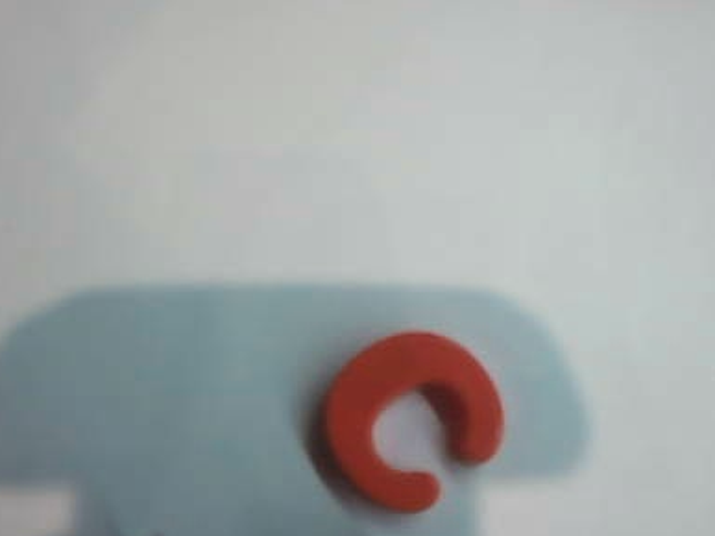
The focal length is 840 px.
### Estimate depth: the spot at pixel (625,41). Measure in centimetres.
The depth is 13.6 centimetres.

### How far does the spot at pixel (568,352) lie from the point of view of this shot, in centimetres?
I'd say 12.1 centimetres.

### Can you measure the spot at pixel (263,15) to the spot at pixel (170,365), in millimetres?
I'd say 58 millimetres.

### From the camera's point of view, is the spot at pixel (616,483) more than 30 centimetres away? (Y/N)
N

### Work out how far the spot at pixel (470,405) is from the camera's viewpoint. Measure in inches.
4.5 inches from the camera.

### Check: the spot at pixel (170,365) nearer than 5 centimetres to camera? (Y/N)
N

